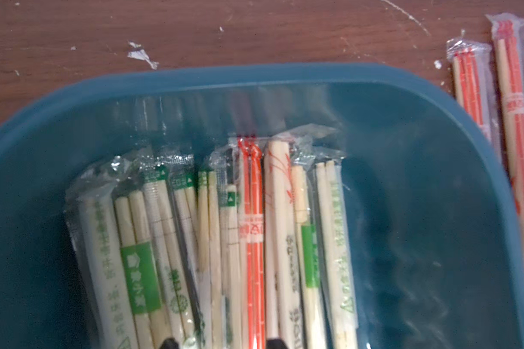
How much approach distance remains between the fingertips and the teal storage box at (447,337)?
1 cm.
How far to the left or right of where the gripper is pointing is the teal storage box at (447,337)?
9 cm to the right.
